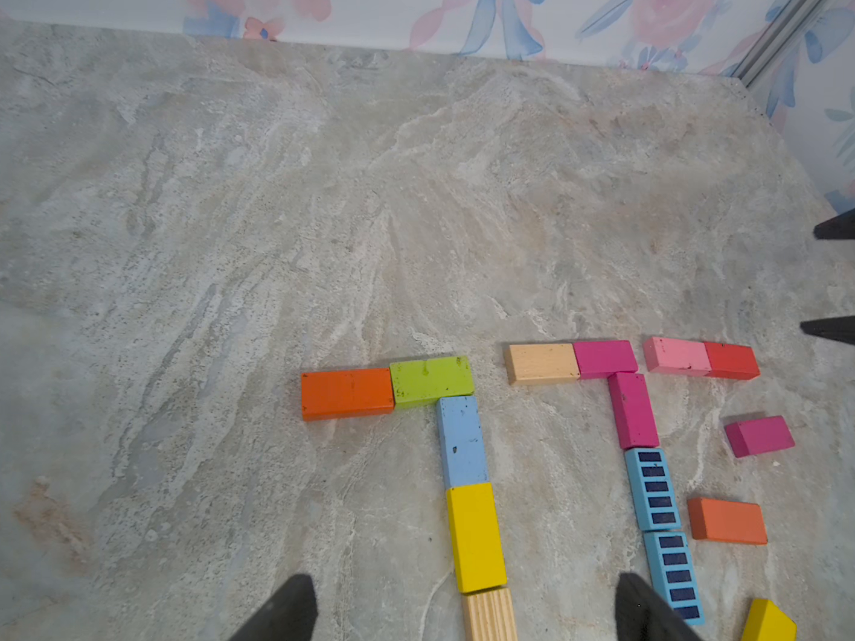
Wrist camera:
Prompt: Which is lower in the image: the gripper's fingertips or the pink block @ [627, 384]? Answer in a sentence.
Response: The gripper's fingertips are lower in the image.

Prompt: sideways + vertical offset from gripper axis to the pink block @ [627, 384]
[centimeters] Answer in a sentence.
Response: The sideways and vertical offset from the gripper's axis to the pink block @ [627, 384] is 13.7 centimeters right and 8.7 centimeters down.

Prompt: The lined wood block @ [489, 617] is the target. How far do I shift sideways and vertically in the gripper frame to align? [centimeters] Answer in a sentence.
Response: The in-plane displacement from the gripper axis to the lined wood block @ [489, 617] amounts to 1.4 centimeters right and 15.8 centimeters down.

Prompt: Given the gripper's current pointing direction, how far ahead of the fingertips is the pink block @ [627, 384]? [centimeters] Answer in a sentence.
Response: In the pointing direction, the distance still to close between the jaws and the pink block @ [627, 384] is 23.9 centimeters.

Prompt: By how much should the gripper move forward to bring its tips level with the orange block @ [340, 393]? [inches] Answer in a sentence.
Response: Moving straight along its axis, the tool tip reaches the level of the orange block @ [340, 393] after 7.0 inches.

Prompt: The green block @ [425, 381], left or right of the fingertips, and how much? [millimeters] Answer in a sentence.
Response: The off-center distance of the green block @ [425, 381] from the gripper centerline is 31 millimeters left.

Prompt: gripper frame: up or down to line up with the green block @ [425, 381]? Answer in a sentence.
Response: In the end effector's frame, pointing straight at the green block @ [425, 381] requires the gripper to move down.

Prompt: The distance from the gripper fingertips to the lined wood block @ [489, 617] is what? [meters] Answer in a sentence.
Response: The lined wood block @ [489, 617] sits 0.185 meters from the gripper's fingertips.

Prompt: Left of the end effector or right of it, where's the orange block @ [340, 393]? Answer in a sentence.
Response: Relative to the gripper, the orange block @ [340, 393] is on the left.

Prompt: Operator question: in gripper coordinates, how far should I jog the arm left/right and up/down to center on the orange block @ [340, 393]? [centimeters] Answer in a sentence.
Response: To line the gripper up with the orange block @ [340, 393] in its own frame, it should move 8.7 centimeters left and 5.8 centimeters down.

